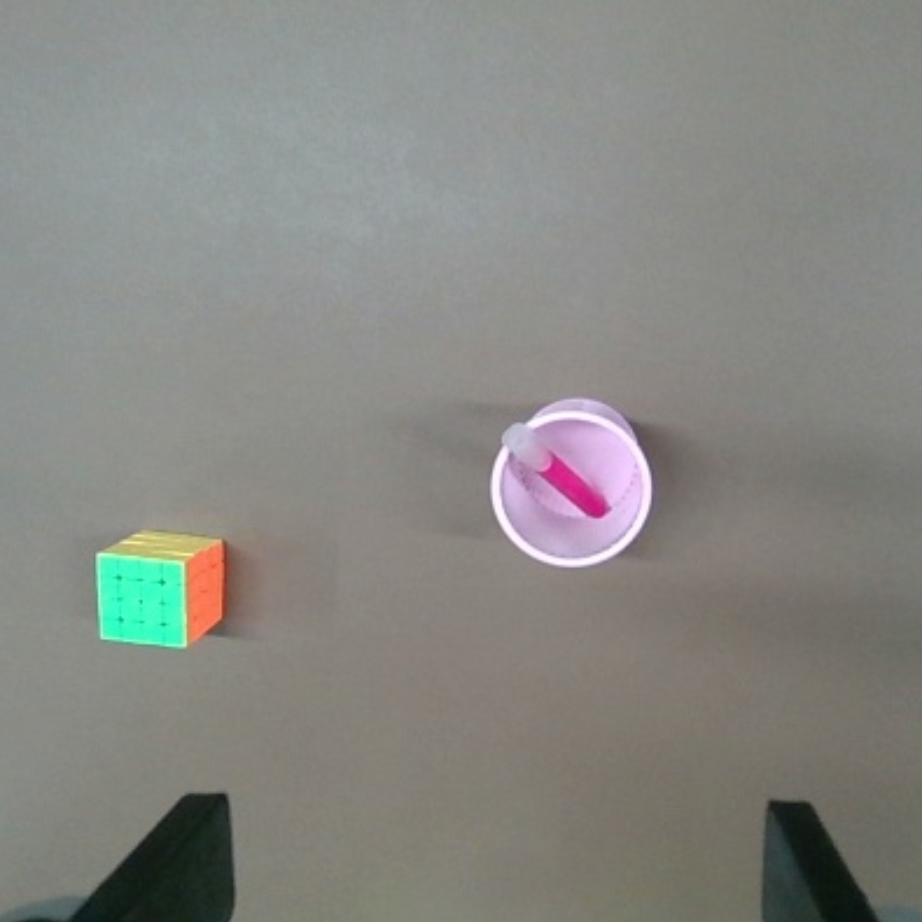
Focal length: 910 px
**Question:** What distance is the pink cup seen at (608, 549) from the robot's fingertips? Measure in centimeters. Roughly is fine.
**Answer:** Approximately 36 centimeters.

